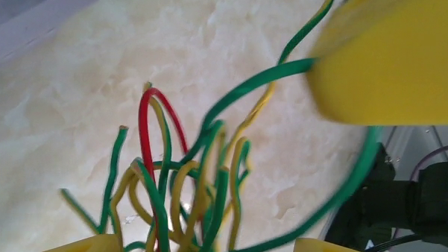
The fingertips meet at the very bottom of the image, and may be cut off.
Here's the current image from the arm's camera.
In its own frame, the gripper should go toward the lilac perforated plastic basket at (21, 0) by 5 in to the left and 3 in up.
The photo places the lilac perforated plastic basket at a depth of 8 in.
